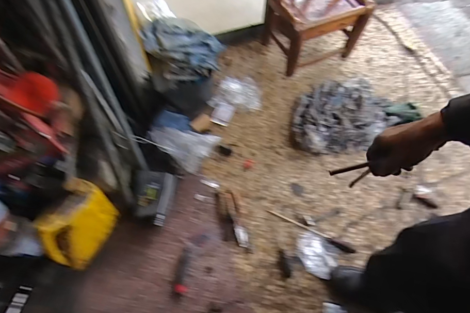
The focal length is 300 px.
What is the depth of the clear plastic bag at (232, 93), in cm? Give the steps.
Edge pixels: (212, 97), (261, 102)
Actual size ≈ 23.2 cm
Apparent size = √((261 - 212)² + (102 - 97)²) = 49 px
Distance = focal length × actual size / apparent size = 300 × 23.2 / 49 = 142.0 cm
